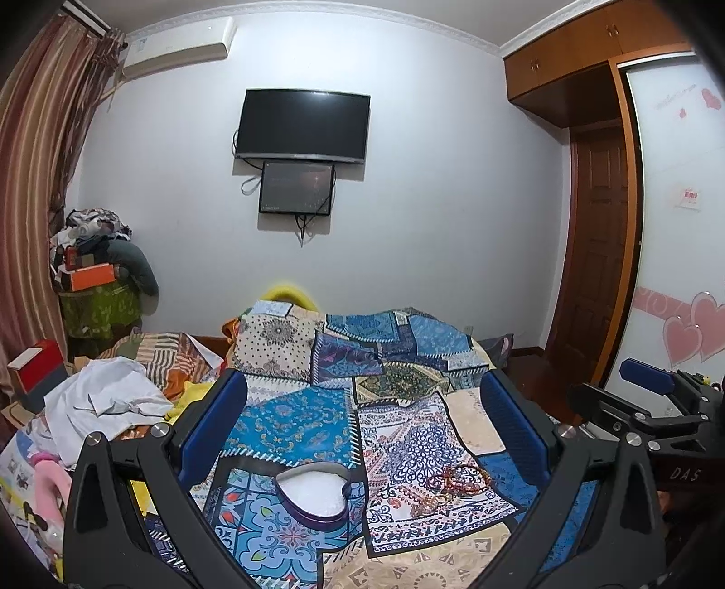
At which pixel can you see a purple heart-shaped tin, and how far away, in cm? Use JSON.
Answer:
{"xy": [313, 496], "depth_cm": 27.1}

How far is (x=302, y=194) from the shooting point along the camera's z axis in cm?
140.6

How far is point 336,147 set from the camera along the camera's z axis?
1.383 meters

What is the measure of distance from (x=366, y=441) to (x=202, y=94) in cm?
194.7

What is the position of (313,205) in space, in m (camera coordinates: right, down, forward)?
(-0.268, -0.465, 1.434)

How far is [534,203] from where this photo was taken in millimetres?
1759

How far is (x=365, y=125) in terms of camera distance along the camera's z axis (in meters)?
1.380

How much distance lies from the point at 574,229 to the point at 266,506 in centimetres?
244.1

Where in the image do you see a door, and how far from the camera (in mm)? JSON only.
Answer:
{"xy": [598, 244], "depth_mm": 1467}

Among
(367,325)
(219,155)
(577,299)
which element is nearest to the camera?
(367,325)

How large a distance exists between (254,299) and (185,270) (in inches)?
19.20

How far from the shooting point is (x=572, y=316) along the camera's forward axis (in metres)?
1.726

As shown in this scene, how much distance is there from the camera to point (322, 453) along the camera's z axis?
376 millimetres

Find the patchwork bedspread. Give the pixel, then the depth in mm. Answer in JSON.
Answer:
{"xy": [290, 426], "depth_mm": 422}

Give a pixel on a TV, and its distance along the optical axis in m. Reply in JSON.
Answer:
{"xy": [302, 124], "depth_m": 1.313}

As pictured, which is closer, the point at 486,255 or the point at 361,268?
the point at 361,268

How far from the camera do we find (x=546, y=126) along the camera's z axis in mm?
1638

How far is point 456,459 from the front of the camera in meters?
0.327

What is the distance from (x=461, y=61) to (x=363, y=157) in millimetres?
1168

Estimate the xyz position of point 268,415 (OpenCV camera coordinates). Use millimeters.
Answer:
(-164, 212, 427)

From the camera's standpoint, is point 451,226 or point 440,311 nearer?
point 451,226
